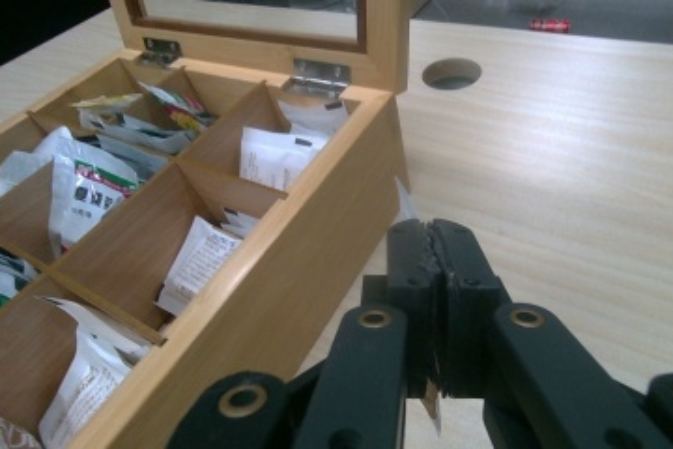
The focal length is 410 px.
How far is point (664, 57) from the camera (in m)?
0.315
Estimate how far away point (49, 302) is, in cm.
16.1
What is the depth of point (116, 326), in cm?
15.2
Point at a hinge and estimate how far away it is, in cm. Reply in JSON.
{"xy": [320, 79], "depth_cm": 22.3}
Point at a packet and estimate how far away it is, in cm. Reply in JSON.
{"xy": [208, 247], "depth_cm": 20.5}
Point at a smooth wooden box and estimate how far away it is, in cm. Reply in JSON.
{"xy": [249, 326], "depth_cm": 15.7}
